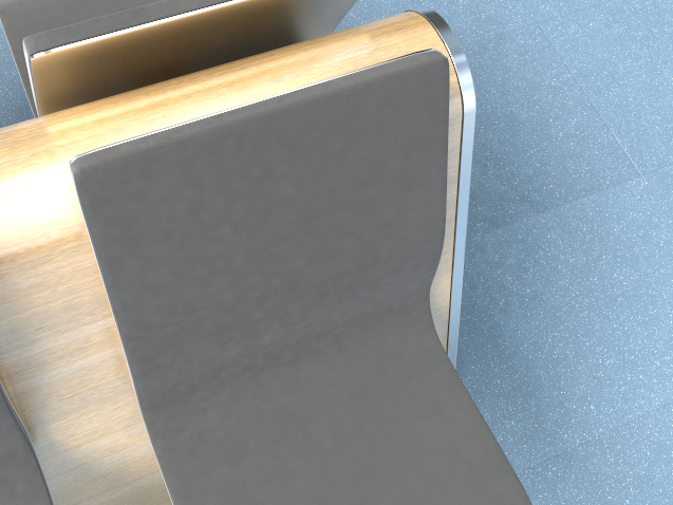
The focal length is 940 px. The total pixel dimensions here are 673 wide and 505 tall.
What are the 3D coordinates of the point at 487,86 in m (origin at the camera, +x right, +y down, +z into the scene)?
(0.37, -0.41, 2.30)

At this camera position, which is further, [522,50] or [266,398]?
[522,50]

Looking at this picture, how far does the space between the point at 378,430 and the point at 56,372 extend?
50 cm

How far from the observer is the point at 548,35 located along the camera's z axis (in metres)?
2.39

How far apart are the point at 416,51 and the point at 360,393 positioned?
0.55 meters

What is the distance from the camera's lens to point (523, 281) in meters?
2.06

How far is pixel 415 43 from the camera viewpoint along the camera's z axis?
1.32 meters

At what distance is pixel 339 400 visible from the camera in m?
1.50

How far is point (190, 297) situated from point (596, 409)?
3.43 feet

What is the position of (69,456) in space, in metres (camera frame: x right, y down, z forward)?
(-0.41, 0.32, 1.46)

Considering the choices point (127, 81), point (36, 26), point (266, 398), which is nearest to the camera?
point (127, 81)

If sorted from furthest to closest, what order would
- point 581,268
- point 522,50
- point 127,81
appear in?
point 522,50 > point 581,268 > point 127,81

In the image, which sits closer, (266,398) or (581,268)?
(266,398)

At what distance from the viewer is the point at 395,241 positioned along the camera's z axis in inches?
53.2

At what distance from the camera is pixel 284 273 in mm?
1294

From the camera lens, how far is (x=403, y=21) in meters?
1.35

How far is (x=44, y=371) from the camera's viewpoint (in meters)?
1.32

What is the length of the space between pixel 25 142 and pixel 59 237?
0.13 meters

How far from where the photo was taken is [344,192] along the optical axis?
4.10 ft

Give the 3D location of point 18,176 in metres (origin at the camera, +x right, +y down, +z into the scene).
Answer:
(-0.40, -0.09, 1.16)

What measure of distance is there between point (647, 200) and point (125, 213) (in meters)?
1.46

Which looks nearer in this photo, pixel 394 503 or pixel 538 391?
pixel 394 503

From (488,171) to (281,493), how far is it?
104cm
